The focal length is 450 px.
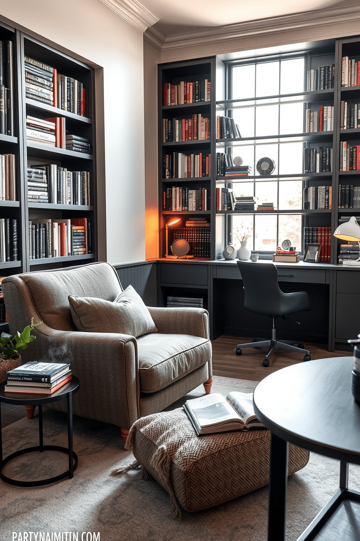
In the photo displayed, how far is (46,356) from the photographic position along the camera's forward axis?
2.40 metres

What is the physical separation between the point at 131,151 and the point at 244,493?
3.17m

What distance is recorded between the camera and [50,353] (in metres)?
2.38

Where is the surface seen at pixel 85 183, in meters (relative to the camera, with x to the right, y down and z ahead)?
(-0.77, -0.71, 3.70)

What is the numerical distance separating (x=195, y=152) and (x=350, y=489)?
3752 millimetres

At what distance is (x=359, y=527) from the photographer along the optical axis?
1.60m

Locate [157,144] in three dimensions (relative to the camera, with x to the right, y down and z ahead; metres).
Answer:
(-0.24, -1.31, 4.73)

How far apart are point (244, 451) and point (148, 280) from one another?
111 inches

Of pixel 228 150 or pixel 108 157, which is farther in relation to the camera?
pixel 228 150

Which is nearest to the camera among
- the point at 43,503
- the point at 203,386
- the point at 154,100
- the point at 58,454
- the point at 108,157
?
the point at 43,503

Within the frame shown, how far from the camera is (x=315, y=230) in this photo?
4.31m

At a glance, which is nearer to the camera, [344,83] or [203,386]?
[203,386]

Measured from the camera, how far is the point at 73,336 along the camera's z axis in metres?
2.32

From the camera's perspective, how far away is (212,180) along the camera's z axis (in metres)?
4.51

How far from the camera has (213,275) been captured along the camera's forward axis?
14.3 ft

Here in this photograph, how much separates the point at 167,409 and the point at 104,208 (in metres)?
1.78

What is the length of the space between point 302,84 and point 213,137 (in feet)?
3.37

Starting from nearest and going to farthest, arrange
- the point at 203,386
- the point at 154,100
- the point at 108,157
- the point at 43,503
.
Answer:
the point at 43,503 < the point at 203,386 < the point at 108,157 < the point at 154,100

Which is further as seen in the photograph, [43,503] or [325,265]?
[325,265]

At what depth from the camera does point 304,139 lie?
4.34 meters

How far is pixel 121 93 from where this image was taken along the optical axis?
13.0 feet

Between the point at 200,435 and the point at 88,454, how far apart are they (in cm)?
69

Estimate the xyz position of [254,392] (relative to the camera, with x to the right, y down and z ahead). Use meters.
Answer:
(0.26, 0.43, 1.60)
